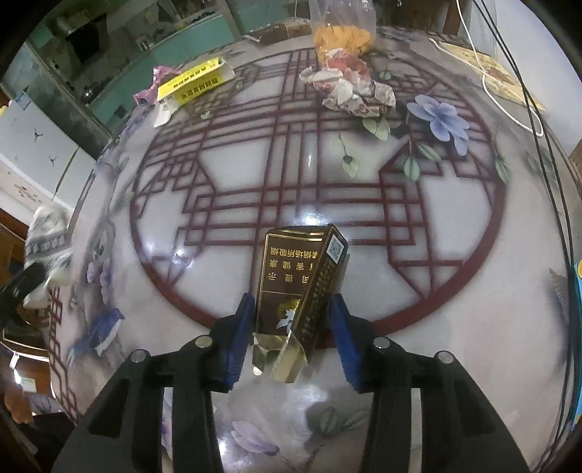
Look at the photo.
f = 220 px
<question>Say the depth of point (170, 214). Give it in inches. Round it.</question>
<answer>7 inches</answer>
<question>What's the distance to point (125, 353) from the camera position? Give it in inches. Round it.</question>
<answer>6 inches</answer>
<question>Is point (315, 78) less than 9 inches out from the lens?</question>
<answer>Yes</answer>
<question>Can you measure point (360, 425) to point (170, 214)? Give it in inches. Round it.</question>
<answer>9 inches</answer>
<question>Does the gap between the lens and point (391, 234) exceed 8 inches?</question>
<answer>No</answer>
